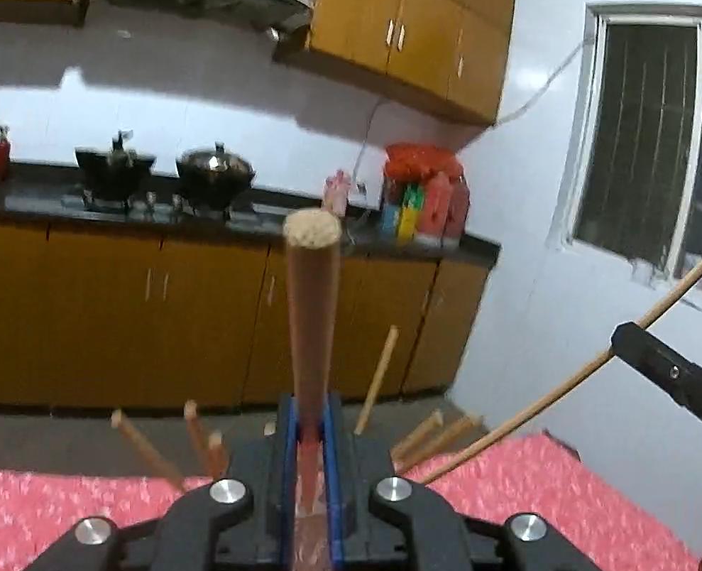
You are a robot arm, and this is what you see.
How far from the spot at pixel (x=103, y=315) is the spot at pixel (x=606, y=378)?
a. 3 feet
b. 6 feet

b

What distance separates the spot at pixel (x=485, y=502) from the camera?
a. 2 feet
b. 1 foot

a

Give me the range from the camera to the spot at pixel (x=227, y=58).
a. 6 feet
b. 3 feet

a

